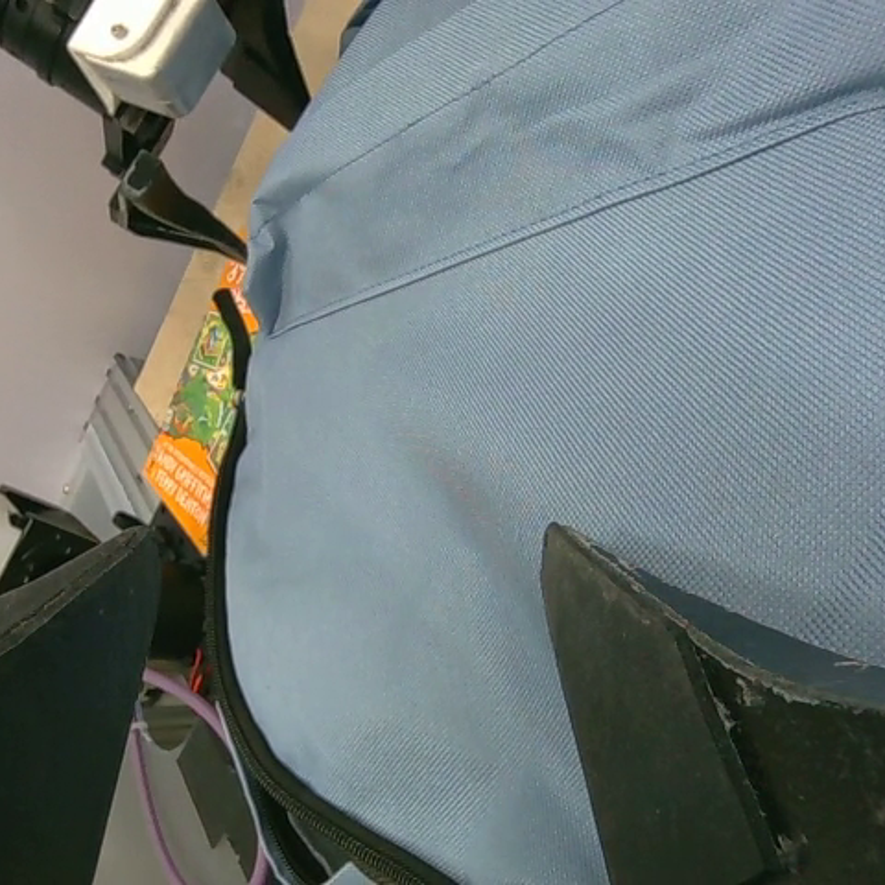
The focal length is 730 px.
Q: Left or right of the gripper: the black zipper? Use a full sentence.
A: To center on the black zipper, the arm must translate left.
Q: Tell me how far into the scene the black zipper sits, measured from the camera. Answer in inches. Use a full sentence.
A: The z-distance from the camera to the black zipper is 9 inches.
